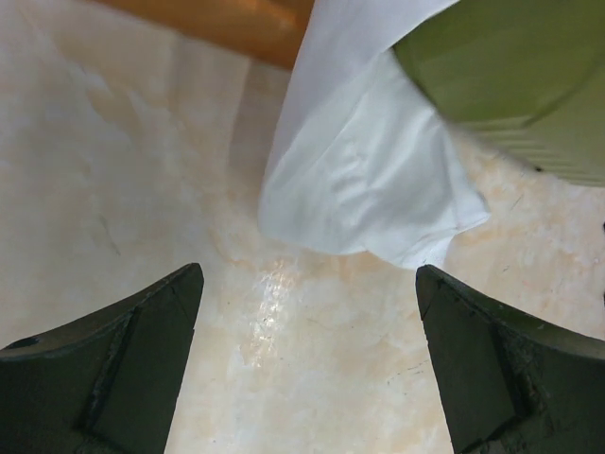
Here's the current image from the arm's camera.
**Is the spot at pixel (287, 332) less than 0.1 meters out from the lens?**
no

**From the viewpoint of this shot, is the spot at pixel (460, 82) under 0.4 meters away?**
yes

**please estimate depth for the spot at pixel (541, 354)**
0.069 meters

**Measure the straight-line distance from the spot at pixel (400, 219) to the spot at pixel (308, 297).**
0.072 meters

**Compare the depth of the spot at pixel (379, 217) and the spot at pixel (465, 151). Which is farther?**
the spot at pixel (465, 151)

